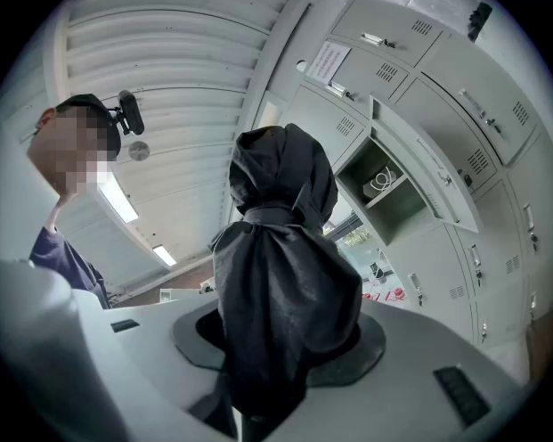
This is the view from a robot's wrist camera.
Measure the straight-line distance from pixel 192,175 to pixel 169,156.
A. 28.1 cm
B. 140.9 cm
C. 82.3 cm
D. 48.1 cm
D. 48.1 cm
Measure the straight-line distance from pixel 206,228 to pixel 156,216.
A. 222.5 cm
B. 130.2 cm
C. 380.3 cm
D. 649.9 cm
B. 130.2 cm
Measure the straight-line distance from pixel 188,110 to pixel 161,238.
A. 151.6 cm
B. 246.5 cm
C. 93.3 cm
B. 246.5 cm
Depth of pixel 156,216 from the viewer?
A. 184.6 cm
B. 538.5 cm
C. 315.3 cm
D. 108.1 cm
A. 184.6 cm
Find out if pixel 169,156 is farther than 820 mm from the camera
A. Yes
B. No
A. Yes
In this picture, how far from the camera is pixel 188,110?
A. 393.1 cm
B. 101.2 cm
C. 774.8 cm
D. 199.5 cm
B. 101.2 cm
